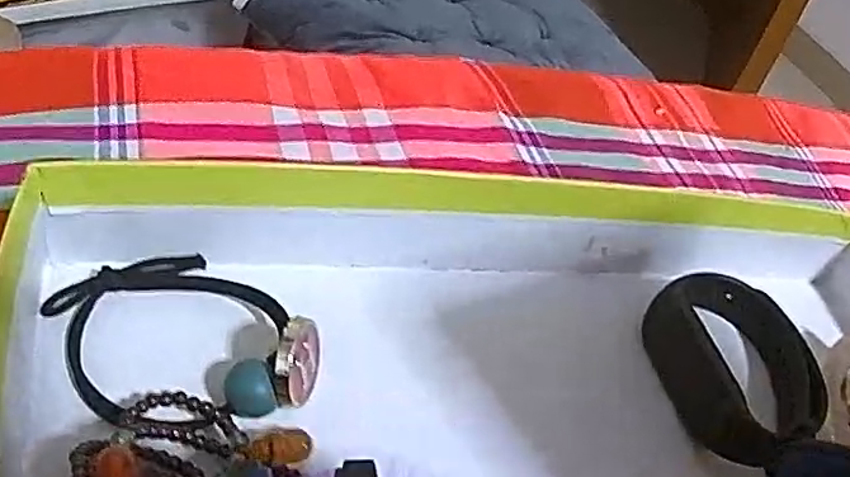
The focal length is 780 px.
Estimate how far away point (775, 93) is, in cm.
155.0
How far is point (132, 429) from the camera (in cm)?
16.4
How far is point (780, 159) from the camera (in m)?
0.307
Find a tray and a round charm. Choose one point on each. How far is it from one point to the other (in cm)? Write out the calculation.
Tray: at (476, 306), depth ≈ 20.8 cm
Round charm: at (300, 341), depth ≈ 17.3 cm
Difference in the image plane ≈ 4.8 cm
Depth difference = 20.8 − 17.3 = 3.5 cm
Distance = √(difference in the image plane² + depth difference²) = √(4.8² + 3.5²) = 5.9 cm
